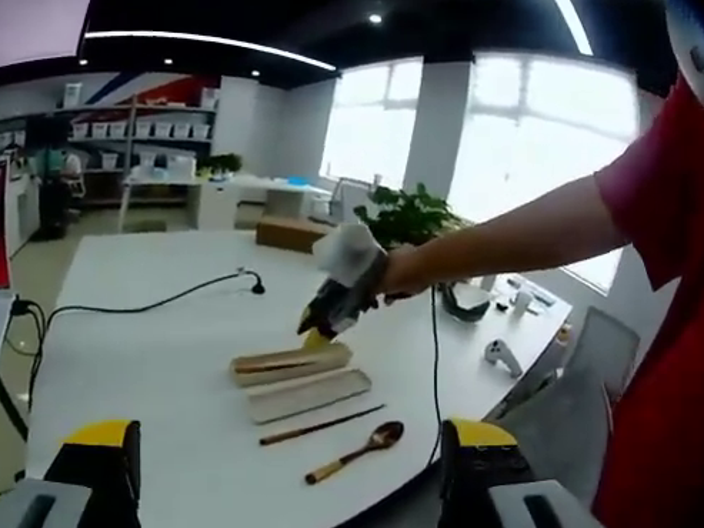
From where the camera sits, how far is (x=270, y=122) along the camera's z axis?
214.21 inches

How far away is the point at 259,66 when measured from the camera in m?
4.879

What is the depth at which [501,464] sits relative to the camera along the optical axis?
72 millimetres

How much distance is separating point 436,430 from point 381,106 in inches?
161.18

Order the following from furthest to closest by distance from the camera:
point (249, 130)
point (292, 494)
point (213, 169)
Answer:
point (249, 130), point (213, 169), point (292, 494)

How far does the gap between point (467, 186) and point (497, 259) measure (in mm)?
2780

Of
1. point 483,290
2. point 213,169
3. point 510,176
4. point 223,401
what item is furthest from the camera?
point 213,169

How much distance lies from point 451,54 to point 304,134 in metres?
3.140

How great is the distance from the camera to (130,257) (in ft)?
2.528

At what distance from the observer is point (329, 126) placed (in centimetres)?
458.7

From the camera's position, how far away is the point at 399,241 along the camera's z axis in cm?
118.6

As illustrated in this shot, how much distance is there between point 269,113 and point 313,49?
1772 millimetres

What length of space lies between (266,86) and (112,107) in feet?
9.970

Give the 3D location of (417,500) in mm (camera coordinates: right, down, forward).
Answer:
(107, 320, 318)

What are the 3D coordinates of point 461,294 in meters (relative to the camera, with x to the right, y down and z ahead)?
(0.446, 0.115, 1.156)

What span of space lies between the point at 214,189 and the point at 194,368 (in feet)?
9.164

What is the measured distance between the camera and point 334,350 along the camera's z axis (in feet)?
1.884

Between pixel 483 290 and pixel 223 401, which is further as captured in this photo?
pixel 483 290

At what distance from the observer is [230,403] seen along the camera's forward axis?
0.399 metres

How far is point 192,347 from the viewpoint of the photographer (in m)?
0.491

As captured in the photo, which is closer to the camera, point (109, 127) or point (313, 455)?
point (313, 455)

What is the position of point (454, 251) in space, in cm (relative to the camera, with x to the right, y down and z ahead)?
(12.3, -1.6, 34.6)

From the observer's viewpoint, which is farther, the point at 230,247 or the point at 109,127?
the point at 109,127
